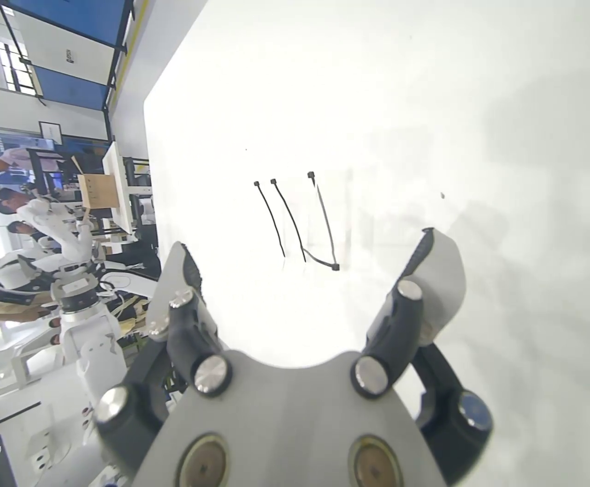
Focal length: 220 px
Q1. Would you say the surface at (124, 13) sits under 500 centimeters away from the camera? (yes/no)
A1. yes

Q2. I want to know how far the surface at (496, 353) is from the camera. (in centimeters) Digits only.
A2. 13.4

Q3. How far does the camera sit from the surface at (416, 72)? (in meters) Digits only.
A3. 0.145

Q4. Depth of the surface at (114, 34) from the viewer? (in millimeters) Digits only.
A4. 2336

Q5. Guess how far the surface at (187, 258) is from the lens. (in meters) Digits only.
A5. 0.106

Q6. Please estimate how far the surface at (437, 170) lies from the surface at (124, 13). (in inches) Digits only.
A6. 141.9

